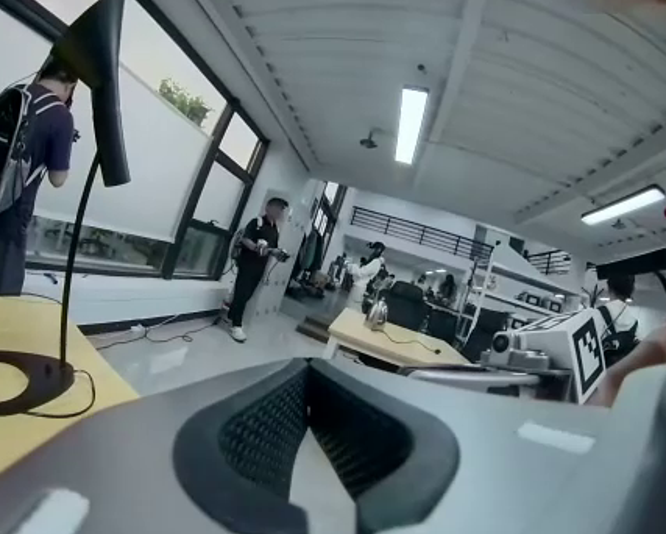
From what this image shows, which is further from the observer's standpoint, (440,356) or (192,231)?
(192,231)

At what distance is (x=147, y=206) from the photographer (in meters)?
1.67

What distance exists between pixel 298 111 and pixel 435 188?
250.3cm

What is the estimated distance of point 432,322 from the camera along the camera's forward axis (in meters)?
3.63

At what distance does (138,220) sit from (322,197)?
12.044 ft

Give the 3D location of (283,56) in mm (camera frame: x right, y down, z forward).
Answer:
(-431, -2020, 1727)

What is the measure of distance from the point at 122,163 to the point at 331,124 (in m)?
3.07

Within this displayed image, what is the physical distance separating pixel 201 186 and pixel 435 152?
284.0 centimetres

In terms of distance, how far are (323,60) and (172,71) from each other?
1.38 meters

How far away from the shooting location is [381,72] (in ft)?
5.64

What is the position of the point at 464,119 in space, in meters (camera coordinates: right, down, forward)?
(1.357, -1.437, 1.979)

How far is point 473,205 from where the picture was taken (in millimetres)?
3727

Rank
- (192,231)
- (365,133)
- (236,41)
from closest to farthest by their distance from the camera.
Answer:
(236,41), (192,231), (365,133)

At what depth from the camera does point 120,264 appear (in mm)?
1638

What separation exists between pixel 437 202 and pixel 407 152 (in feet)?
5.88

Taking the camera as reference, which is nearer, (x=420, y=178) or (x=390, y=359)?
(x=390, y=359)

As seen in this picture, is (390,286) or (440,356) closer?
(440,356)

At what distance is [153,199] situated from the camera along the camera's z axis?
1.71 meters

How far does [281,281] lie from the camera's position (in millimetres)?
3398

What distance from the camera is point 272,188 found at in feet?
10.14

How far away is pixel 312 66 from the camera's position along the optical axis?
5.923ft

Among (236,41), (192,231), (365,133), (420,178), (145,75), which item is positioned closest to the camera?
(145,75)

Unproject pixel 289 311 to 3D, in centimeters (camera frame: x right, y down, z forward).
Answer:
(-74.8, 78.2, 402.6)
